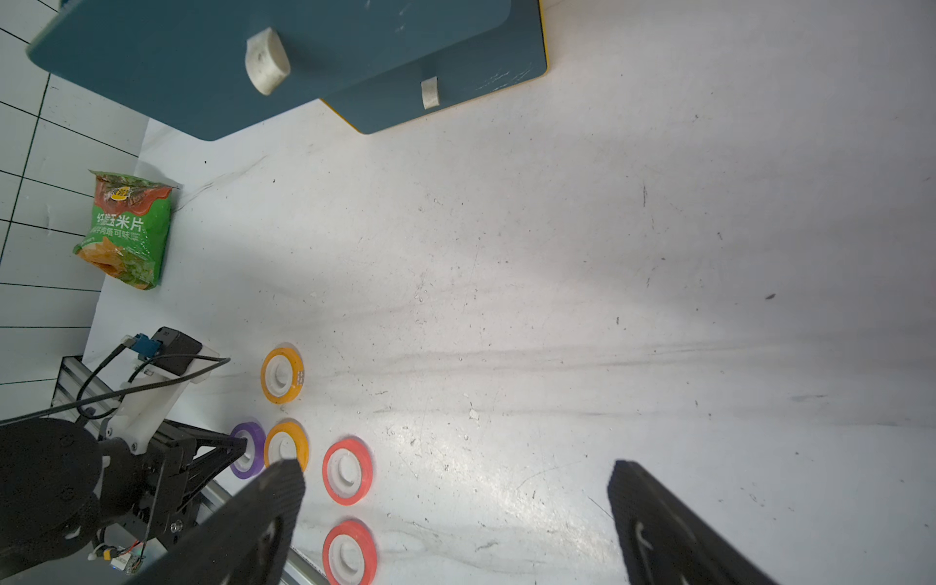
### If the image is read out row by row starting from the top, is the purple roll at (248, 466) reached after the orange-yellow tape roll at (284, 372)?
yes

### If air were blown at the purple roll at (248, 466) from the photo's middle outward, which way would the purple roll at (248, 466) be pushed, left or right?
left

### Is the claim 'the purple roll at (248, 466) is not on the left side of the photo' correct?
no

